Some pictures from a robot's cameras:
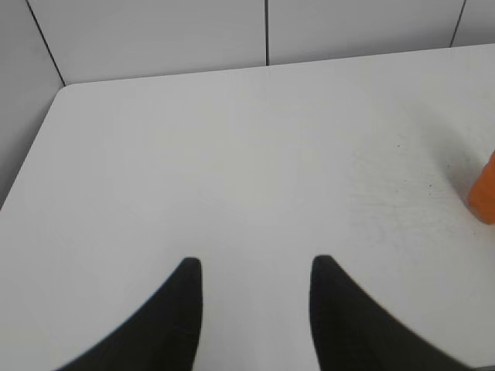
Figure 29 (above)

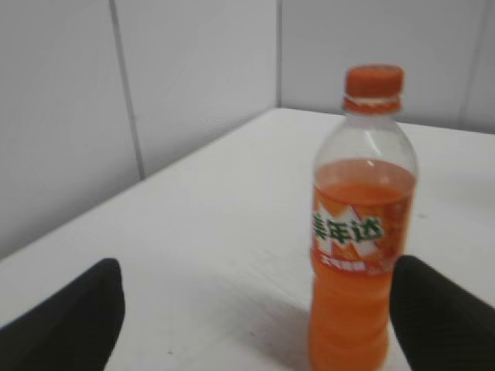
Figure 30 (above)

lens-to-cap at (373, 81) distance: 19.6 cm.
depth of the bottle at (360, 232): 21.6 cm.
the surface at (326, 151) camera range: 21.8 cm.
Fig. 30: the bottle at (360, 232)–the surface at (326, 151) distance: 4.9 cm.
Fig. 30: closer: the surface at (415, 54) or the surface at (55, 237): The surface at (55, 237).
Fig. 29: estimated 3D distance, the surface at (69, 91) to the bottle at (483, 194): 67.3 cm.
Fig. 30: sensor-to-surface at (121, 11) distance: 52.6 cm.
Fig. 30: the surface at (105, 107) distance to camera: 54.4 cm.
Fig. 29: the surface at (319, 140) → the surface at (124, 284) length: 32.9 cm.
